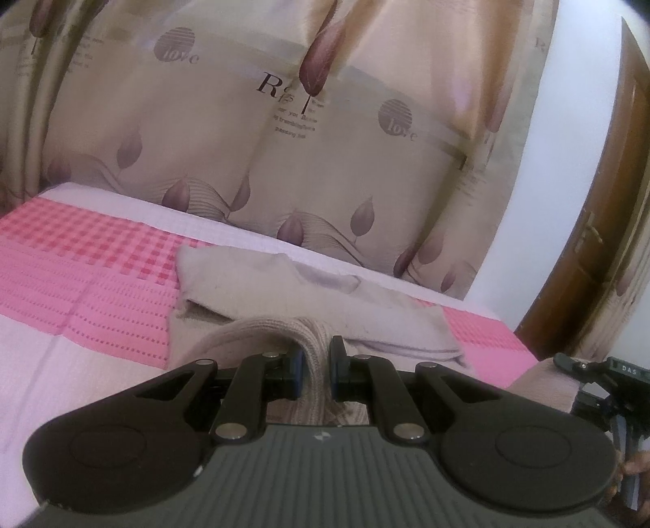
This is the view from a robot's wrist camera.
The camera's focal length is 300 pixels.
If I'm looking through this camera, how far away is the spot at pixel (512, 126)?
In this image, the depth of the spot at pixel (512, 126) is roughly 60.3 cm.
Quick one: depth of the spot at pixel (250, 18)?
The spot at pixel (250, 18) appears at a camera distance of 40.6 cm.
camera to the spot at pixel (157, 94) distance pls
In this image, the depth of the spot at pixel (157, 94) is roughly 44.2 cm.
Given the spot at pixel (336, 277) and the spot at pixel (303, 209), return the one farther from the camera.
When the spot at pixel (336, 277) and the spot at pixel (303, 209) are compared by camera distance, the farther is the spot at pixel (303, 209).
